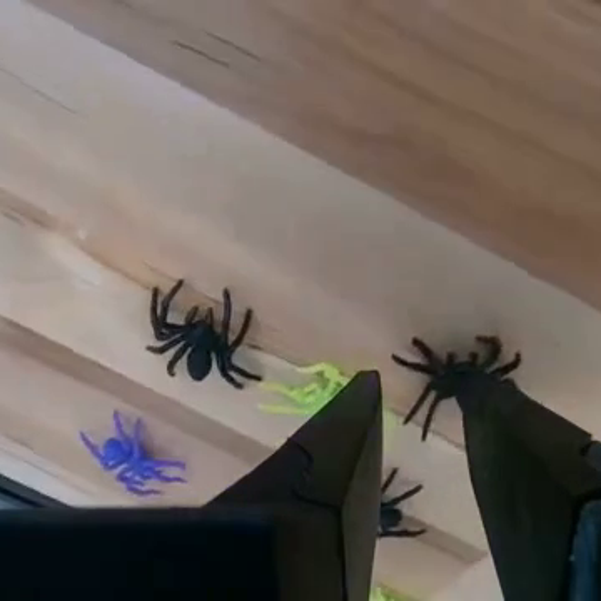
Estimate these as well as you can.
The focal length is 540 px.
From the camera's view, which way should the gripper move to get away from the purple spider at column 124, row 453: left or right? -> Right
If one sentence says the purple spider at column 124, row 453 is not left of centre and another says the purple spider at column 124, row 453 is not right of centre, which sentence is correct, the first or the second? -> The second
